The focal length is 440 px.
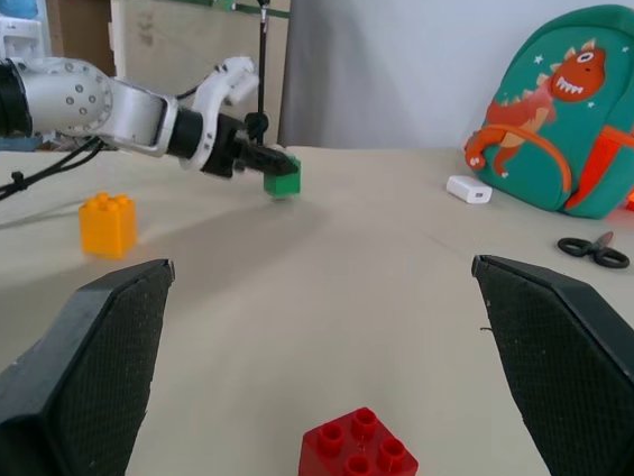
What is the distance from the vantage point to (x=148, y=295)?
0.286 feet

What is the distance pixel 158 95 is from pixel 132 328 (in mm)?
351

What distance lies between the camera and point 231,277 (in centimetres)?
35.0

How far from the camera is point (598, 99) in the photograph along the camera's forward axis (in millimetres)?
588

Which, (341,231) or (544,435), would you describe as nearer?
(544,435)

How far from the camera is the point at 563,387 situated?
0.234 feet

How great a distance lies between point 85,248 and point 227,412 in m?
0.193

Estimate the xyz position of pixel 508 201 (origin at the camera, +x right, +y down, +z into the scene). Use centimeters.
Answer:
(27.5, -5.2, 63.9)

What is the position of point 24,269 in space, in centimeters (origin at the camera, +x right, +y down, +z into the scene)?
(-21.3, 2.3, 31.5)

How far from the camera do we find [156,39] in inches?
40.23

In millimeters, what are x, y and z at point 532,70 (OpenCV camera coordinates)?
(334, -260, 690)

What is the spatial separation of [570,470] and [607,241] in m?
0.555

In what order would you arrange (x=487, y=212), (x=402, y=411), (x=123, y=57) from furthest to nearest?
(x=123, y=57) > (x=487, y=212) > (x=402, y=411)

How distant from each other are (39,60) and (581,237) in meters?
0.588

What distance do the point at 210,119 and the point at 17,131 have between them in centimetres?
15.5

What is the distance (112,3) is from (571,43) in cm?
94.2

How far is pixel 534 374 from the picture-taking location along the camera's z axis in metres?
0.079

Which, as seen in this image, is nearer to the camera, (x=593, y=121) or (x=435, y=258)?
(x=435, y=258)

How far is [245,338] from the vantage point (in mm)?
282

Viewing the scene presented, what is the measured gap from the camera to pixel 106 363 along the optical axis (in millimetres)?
67

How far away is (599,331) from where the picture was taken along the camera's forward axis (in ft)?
0.219

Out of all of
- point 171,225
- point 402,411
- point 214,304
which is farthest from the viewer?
point 171,225

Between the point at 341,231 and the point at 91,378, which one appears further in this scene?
the point at 341,231
